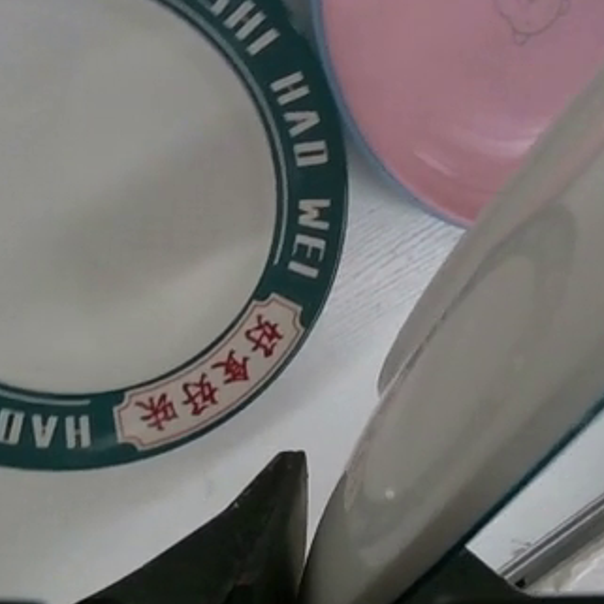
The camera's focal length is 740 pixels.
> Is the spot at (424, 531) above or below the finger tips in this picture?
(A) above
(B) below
B
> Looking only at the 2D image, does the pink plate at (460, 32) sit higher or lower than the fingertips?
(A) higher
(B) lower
A
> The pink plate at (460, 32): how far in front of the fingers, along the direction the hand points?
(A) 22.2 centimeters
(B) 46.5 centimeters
A
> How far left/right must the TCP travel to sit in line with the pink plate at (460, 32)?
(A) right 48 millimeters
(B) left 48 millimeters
A
